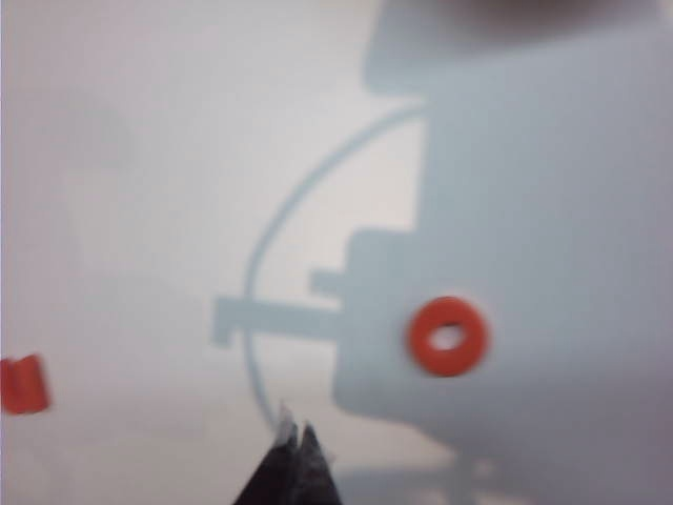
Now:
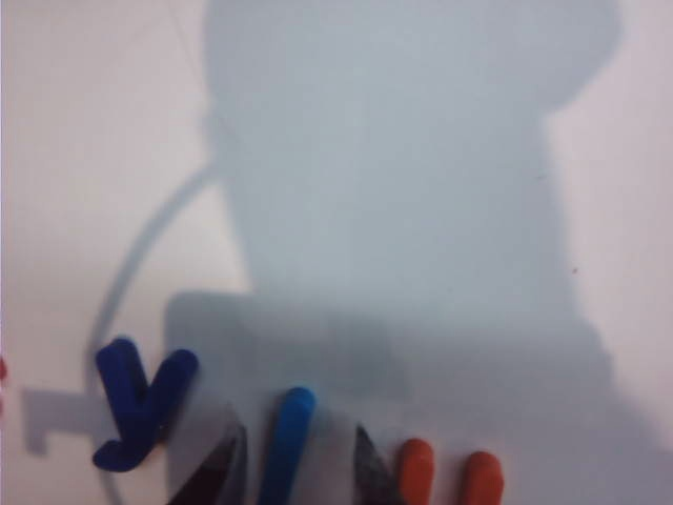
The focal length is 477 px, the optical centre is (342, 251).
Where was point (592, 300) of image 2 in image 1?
[42, 258]
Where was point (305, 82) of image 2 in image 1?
out of view
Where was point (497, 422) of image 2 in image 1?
[34, 335]
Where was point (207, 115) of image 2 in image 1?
out of view
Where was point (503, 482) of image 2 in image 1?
[38, 364]
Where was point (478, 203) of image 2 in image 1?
out of view
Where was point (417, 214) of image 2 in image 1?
out of view
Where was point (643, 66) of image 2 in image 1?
[15, 145]
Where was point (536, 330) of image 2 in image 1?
[29, 282]
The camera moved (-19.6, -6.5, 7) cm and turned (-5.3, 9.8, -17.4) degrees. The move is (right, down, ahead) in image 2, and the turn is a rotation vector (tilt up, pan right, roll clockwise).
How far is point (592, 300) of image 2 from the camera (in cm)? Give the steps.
Match in image 1: (42, 258)
Lens distortion: small
With the camera's turn undone = (42, 258) rotated by (5.3, -9.8, 17.4) degrees = (-70, 95)
Parallax in x = -70 - 592 = -662 px
Pixels from centre = -70 - 342 = -412 px
Depth = (focal length × move right - pixels from centre × move ahead) / parallax = (477 × (-19.6) - (-412) × 7) / (-662) = (-9349.2 - (-2884)) / (-662) = -6465.2 / (-662) = 9.8 cm
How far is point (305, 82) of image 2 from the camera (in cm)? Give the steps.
Match in image 1: out of view, so can't triangulate
Estimated depth ≈ 10.0 cm
